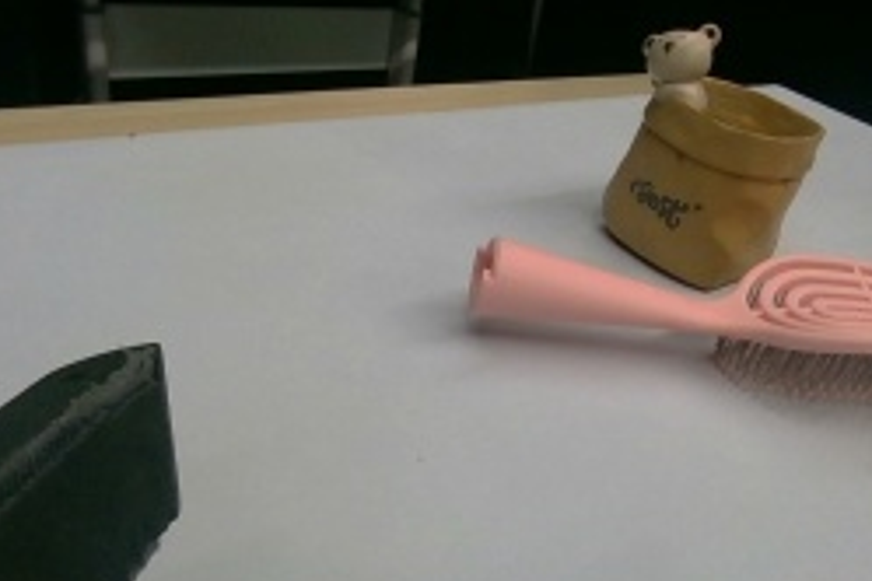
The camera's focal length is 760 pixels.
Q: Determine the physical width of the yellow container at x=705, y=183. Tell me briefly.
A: Close to 7.4 cm.
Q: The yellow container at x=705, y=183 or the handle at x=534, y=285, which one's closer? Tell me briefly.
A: Should be the handle.
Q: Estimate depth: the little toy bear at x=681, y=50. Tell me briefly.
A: Its depth is about 32.7 cm.
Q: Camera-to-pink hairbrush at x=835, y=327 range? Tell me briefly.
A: Approximately 28.5 cm.
